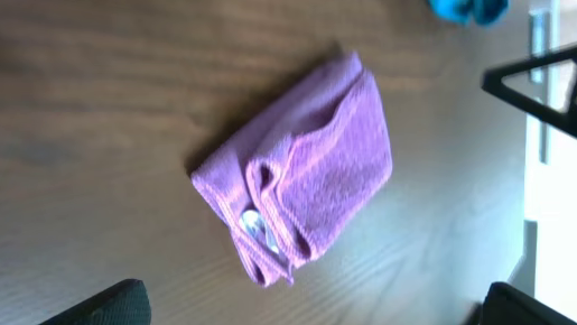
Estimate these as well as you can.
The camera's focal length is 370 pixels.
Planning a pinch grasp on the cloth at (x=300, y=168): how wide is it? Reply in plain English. Edge to edge, the cloth at (x=300, y=168) spans 0.091m.
